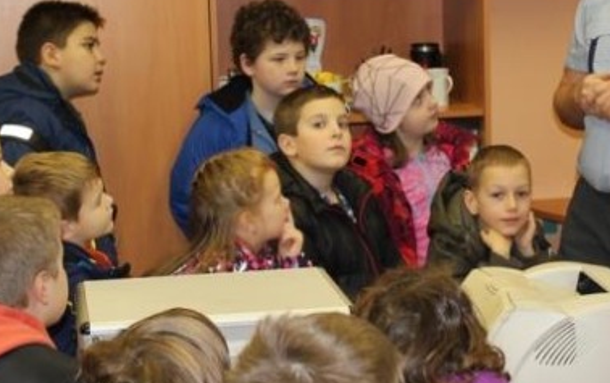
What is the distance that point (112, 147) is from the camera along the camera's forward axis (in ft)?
16.1

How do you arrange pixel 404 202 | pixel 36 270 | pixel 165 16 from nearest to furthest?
pixel 36 270
pixel 404 202
pixel 165 16

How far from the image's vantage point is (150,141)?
491cm

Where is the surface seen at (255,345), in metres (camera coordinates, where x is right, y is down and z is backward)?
(-0.06, 0.18, -1.71)

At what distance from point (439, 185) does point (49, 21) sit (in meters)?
1.37

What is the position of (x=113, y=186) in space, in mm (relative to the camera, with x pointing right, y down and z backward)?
(-647, -17, -4915)

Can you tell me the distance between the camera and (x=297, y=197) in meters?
3.78

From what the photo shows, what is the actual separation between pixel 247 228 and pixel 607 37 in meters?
1.22

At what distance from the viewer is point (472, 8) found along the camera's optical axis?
513 cm

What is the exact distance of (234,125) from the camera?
4.50m

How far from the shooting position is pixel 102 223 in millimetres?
3515

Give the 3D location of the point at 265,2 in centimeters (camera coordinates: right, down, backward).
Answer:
(-12, -60, -456)

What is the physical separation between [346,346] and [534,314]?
0.95 metres

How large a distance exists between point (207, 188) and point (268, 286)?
100 cm

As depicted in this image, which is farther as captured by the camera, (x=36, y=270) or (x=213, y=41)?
(x=213, y=41)

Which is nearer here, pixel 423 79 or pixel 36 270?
pixel 36 270

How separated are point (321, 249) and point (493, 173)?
19.0 inches

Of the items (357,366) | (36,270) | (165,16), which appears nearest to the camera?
(357,366)

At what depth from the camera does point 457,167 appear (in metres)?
4.38

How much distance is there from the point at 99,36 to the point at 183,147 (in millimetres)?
519

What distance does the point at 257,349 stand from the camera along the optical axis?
1693mm

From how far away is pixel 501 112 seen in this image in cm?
562

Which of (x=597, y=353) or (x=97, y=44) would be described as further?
(x=97, y=44)
